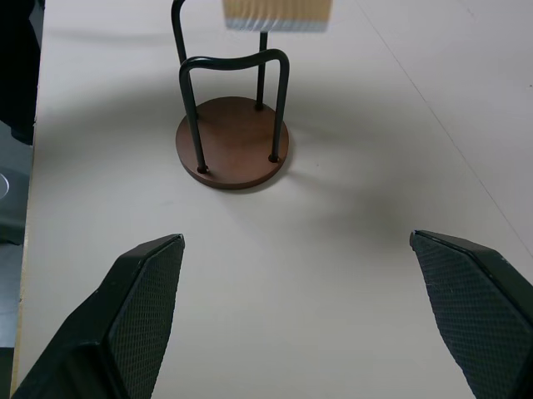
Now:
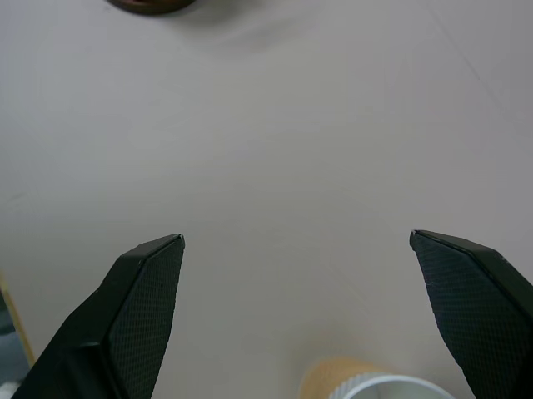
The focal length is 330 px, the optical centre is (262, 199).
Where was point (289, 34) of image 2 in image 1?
[347, 227]
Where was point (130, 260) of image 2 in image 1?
on the gripper
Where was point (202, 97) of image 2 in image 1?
[254, 275]
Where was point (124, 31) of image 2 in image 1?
[199, 199]
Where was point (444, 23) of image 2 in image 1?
[505, 238]
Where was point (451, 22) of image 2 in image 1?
[513, 238]
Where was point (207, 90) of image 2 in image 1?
[260, 268]
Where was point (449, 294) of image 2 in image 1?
on the gripper
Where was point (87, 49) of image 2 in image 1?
[164, 209]
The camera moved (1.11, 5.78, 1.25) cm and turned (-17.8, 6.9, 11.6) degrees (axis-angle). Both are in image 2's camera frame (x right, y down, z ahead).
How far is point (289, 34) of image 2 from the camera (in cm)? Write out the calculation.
Same point in image 1: (347, 227)
Lens distortion: small
Corrected for the turn = (347, 227) rotated by (17.8, -6.9, -11.6) degrees = (301, 110)
Parallax in y = 110 - 34 = 76 px
Pixels from centre = 110 - 199 = -89 px
Depth = (focal length × move down - pixels from centre × move ahead) / parallax = (330 × 5.78 - (-89) × 1.25) / 76 = (1907.4 - (-111.25)) / 76 = 2018.65 / 76 = 26.6 cm
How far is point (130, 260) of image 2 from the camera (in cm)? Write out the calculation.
Same point in image 1: it moves with the camera, so can't triangulate
Depth ≈ 7.6 cm
